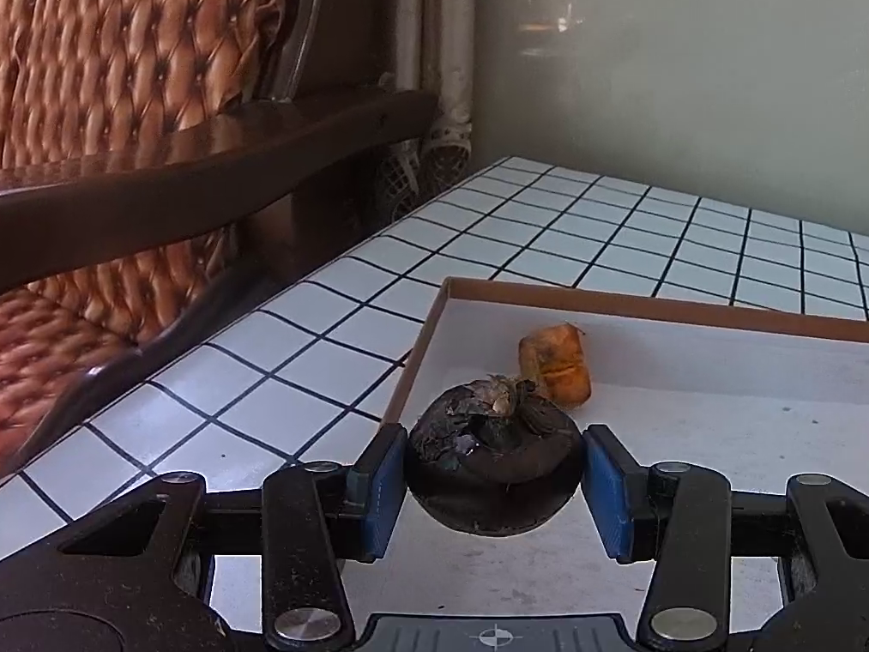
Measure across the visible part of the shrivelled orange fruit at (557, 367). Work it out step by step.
Actual size ≈ 2.8 cm
Opposite edges: (520, 374), (586, 363)
Size in the image = √((586 - 520)² + (374 - 363)²) = 67 px
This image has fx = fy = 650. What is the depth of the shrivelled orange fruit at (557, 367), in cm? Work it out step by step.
Depth = focal length × actual size / size in the image = 650 × 2.8 / 67 = 27.2 cm
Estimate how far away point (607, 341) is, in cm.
28.0
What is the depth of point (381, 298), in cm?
35.9
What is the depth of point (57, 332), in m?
0.576
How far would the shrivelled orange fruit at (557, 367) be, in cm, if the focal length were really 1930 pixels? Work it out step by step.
Depth = focal length × actual size / size in the image = 1930 × 2.8 / 67 = 80.7 cm
